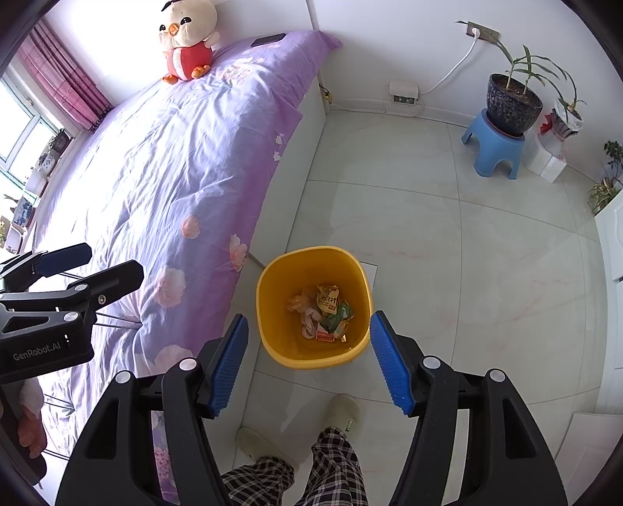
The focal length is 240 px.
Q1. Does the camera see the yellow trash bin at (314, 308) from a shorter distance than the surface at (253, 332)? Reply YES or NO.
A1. YES.

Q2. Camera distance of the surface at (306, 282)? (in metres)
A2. Somewhere near 0.603 m.

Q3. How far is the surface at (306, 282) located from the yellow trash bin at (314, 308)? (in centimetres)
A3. Close to 7.1 cm.

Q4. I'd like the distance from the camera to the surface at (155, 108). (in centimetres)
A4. Close to 79.6 cm.

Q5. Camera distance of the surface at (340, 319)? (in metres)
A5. Estimated at 0.583 m.

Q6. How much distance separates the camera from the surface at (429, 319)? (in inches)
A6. 27.8 in or so.

